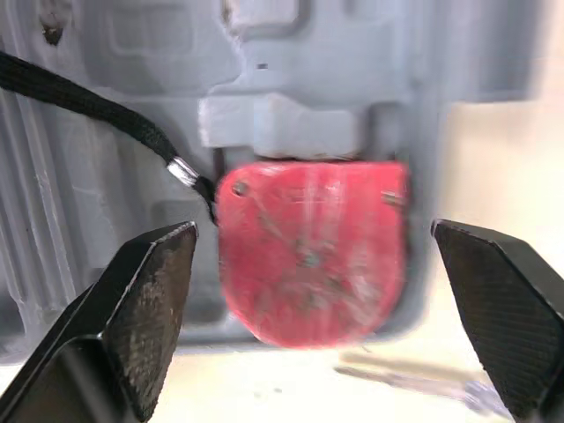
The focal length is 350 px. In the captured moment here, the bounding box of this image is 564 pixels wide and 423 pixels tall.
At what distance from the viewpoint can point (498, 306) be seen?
7.1 cm

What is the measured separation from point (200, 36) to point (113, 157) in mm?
44

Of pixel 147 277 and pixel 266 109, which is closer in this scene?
pixel 147 277

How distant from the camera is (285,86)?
0.102 m

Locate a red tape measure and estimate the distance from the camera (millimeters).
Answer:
(313, 259), 95 millimeters

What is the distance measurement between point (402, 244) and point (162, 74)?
8.4 cm

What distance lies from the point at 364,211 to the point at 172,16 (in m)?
0.076

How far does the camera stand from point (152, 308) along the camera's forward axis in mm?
72

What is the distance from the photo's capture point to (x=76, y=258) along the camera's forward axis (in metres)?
0.106

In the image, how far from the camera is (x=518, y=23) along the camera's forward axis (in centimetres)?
8.6

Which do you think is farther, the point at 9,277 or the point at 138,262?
the point at 9,277

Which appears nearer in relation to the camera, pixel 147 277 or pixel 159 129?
pixel 147 277

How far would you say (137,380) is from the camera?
0.209ft

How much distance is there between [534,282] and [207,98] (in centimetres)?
8.9

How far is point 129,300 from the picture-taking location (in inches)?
2.42

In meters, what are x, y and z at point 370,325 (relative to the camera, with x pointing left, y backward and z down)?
(-0.024, -0.099, 0.032)

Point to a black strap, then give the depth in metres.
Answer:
(106, 115), 0.097 metres

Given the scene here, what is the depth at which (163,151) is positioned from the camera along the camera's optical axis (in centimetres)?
10.4

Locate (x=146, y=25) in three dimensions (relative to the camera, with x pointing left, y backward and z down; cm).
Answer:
(3.9, -9.6, -5.2)
